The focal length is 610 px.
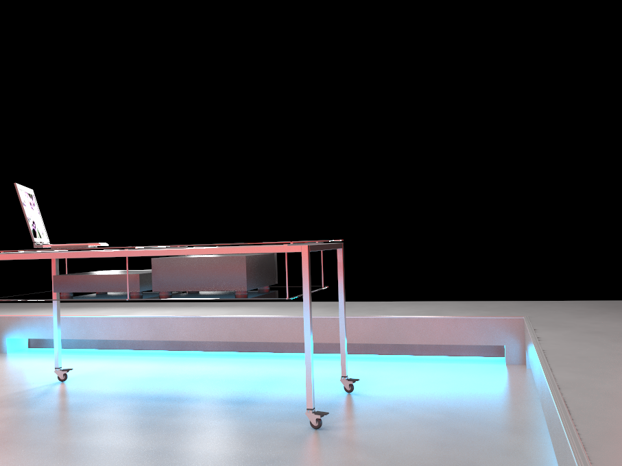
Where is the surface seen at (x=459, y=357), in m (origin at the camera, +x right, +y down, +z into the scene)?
(0.84, 0.70, 3.42)

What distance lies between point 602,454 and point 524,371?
190cm

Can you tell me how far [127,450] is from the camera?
6.80ft

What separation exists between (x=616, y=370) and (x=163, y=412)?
1718 mm

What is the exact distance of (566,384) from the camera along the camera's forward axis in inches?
68.9

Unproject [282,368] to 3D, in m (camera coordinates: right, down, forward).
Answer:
(-0.16, 0.74, 3.31)

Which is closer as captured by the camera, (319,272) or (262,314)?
(262,314)

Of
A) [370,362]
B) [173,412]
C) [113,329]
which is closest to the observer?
[173,412]

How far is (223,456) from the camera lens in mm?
1983

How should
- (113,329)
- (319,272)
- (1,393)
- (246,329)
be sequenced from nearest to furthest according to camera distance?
1. (1,393)
2. (246,329)
3. (113,329)
4. (319,272)

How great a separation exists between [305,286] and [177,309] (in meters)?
2.13

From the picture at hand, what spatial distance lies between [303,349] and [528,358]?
139cm

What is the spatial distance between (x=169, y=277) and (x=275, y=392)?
73 cm

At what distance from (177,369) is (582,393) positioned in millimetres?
2298

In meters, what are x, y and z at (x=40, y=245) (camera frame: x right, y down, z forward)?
(-1.15, 0.05, 2.62)

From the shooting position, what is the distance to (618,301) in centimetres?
369

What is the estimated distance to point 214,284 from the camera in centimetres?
250

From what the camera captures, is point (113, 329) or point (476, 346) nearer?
point (476, 346)

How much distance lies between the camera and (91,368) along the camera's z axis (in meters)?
3.50

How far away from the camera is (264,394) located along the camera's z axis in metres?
2.76

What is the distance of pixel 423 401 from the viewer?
2542 millimetres

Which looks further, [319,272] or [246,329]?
[319,272]

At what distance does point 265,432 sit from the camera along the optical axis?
7.27 feet
